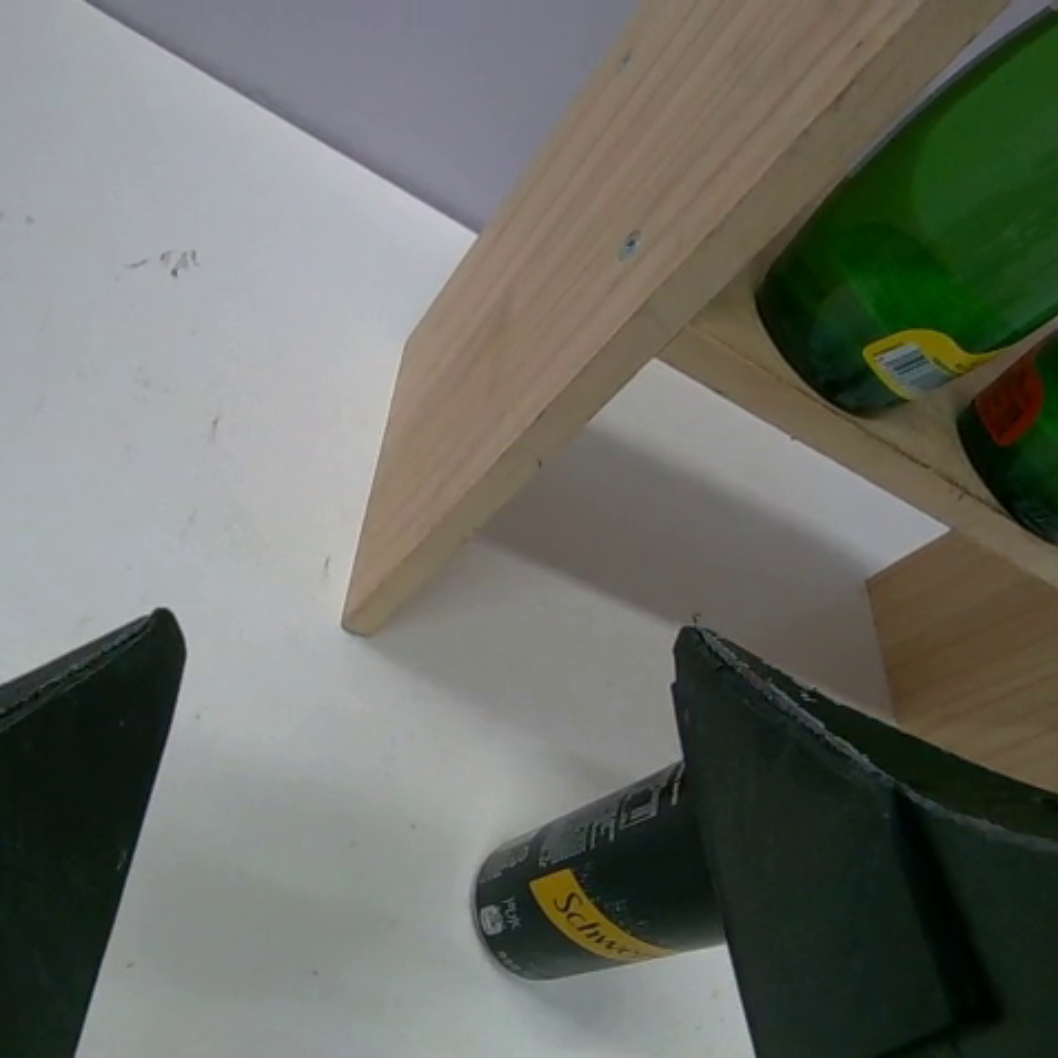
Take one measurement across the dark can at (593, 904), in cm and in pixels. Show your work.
Real size ~ 5.2 cm
Endpoints: (572, 814), (608, 965)
Size in pixels = sqrt((608 - 572)**2 + (965 - 814)**2) = 155 px
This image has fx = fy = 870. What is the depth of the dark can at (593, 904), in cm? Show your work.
Depth = focal length * real size / size in pixels = 870 * 5.2 / 155 = 29.2 cm
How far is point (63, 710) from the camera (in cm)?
10.6
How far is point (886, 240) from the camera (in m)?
0.23
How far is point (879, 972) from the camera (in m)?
0.08
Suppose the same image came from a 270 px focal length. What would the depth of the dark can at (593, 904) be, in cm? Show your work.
Depth = focal length * real size / size in pixels = 270 * 5.2 / 155 = 9.1 cm
